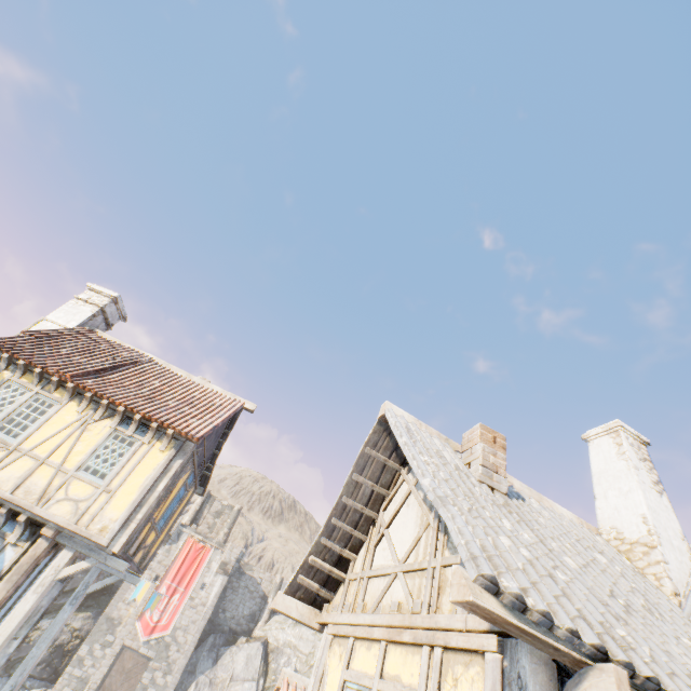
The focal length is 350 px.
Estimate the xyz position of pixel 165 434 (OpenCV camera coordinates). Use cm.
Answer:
(-521, 258, 1001)

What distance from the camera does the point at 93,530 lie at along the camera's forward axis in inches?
321

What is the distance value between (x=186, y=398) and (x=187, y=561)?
112 ft

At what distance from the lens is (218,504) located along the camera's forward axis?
150 feet

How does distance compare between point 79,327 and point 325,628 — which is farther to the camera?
point 79,327

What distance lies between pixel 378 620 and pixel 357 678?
2.19 feet

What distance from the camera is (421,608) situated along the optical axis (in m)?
3.93

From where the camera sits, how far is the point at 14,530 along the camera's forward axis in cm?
819

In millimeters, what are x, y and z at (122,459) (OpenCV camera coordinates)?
(-5989, 3060, 9281)

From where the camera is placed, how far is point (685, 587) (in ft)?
18.3

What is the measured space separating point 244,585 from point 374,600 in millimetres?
44584

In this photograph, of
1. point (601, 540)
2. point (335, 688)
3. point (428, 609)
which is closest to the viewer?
point (428, 609)

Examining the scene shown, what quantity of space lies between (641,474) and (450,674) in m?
6.25

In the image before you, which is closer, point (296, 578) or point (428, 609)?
point (428, 609)

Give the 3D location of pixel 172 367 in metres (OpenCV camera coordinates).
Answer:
(-6.83, 0.87, 13.61)

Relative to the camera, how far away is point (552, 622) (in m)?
2.49

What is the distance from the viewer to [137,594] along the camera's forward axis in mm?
8078

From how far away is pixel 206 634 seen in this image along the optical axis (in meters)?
36.4

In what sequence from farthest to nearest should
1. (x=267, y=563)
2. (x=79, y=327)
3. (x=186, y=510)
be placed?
(x=186, y=510) > (x=267, y=563) > (x=79, y=327)

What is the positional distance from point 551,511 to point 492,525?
11.7ft

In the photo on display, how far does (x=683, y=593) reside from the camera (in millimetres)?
5496

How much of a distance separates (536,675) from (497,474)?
9.54 ft

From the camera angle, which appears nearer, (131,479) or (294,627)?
(131,479)
